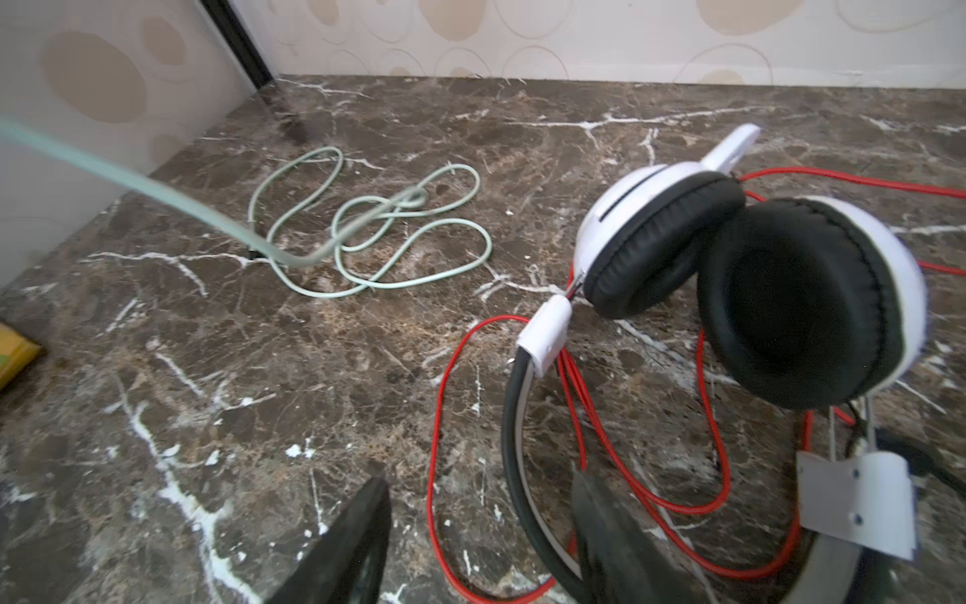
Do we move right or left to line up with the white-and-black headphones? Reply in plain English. right
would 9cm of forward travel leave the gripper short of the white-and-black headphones no
